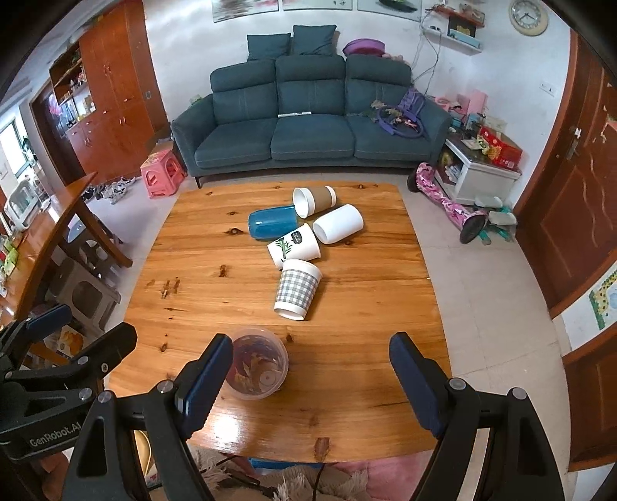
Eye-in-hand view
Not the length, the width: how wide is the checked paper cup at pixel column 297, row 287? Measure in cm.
6.0 cm
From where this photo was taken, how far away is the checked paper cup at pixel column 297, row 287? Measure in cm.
37.2 cm
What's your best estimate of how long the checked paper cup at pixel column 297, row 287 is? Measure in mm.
101 mm
